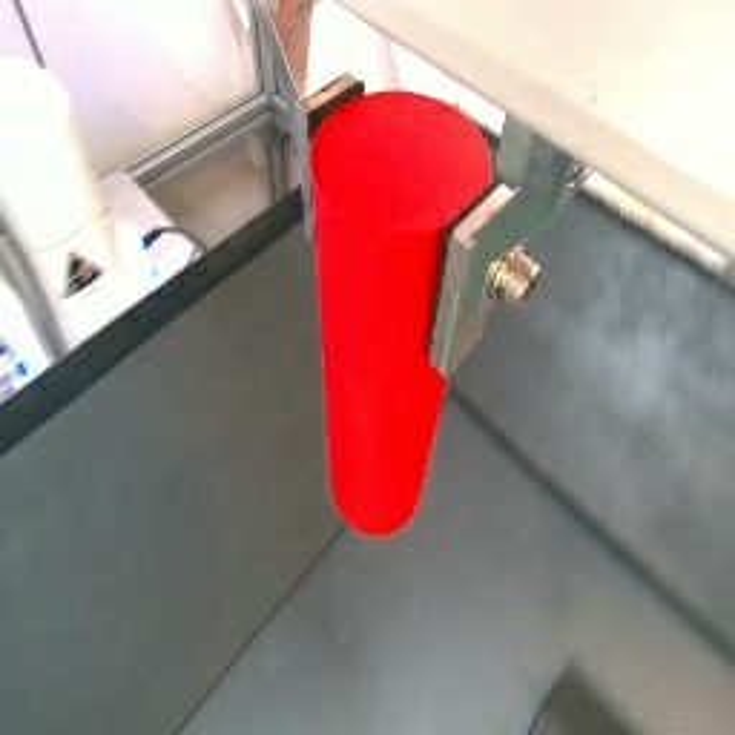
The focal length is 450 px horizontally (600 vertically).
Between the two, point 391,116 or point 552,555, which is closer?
point 391,116

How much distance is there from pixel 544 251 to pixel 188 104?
0.677m

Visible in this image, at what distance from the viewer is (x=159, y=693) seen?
13.71 inches

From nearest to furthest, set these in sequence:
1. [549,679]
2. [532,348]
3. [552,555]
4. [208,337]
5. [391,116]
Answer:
[391,116]
[208,337]
[549,679]
[552,555]
[532,348]

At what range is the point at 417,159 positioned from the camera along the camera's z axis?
13.0 centimetres

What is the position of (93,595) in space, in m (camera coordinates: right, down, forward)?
(-0.191, 0.122, 0.321)

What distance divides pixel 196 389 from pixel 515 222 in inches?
11.94

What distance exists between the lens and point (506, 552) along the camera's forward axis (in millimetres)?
440

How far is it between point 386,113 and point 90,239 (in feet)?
1.297

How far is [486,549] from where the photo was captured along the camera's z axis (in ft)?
1.446

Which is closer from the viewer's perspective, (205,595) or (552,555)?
(205,595)

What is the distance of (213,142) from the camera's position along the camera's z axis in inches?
32.17

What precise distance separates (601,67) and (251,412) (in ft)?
1.141

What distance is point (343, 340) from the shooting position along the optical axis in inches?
6.09

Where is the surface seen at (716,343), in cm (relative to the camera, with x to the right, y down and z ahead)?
(32.5, -1.9, 40.4)

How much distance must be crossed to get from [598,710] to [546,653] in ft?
0.175

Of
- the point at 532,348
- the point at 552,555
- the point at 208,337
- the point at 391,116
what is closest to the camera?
the point at 391,116

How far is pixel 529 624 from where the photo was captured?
409 millimetres

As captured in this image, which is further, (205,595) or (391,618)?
(391,618)

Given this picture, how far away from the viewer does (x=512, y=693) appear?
38.2 centimetres

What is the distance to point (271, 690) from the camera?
378 millimetres

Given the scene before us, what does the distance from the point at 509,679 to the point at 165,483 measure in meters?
0.314

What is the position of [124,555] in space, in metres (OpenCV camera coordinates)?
(-0.174, 0.103, 0.332)
